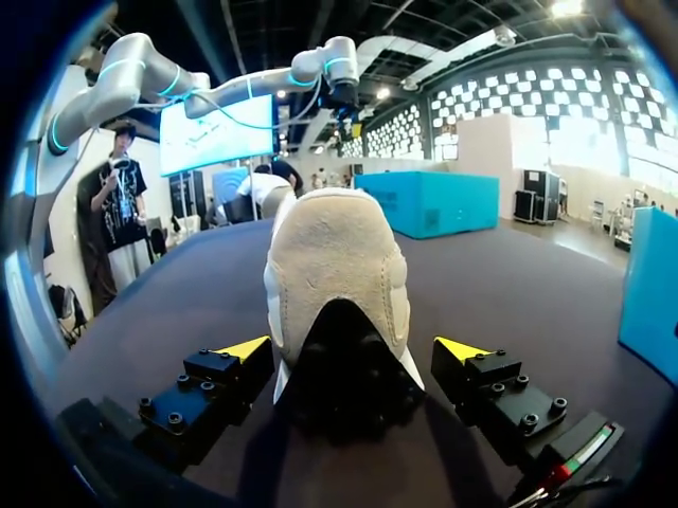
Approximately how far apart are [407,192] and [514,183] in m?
5.378

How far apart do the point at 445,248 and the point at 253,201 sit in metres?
1.756

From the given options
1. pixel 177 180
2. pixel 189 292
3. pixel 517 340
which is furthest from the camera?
pixel 177 180

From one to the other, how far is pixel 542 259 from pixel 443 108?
20.863 ft

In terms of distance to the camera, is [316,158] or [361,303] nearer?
[361,303]

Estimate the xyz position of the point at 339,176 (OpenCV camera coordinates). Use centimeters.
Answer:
(-42.5, -249.4, 628.4)

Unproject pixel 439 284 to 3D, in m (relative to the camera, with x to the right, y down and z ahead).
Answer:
(0.106, 0.030, 0.264)

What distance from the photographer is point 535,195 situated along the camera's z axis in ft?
12.710

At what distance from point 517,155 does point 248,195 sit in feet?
18.443

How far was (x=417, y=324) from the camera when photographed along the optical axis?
0.636 feet

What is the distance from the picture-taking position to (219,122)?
129.4cm

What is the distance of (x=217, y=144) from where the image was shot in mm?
1356

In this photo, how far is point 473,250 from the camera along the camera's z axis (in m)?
0.370

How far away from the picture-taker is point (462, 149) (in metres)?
4.757

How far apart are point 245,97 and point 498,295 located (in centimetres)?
86.6

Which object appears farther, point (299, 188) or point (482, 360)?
point (299, 188)

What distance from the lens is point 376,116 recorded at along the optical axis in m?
6.045

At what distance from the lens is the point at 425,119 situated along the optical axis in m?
5.188

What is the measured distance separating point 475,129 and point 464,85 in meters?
1.373

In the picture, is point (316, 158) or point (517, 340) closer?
point (517, 340)

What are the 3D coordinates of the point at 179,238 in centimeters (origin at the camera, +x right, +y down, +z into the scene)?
(-302.8, -37.5, 299.7)

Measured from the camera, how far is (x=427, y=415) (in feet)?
0.345

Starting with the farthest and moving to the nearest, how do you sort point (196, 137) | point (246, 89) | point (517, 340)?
point (196, 137) → point (246, 89) → point (517, 340)
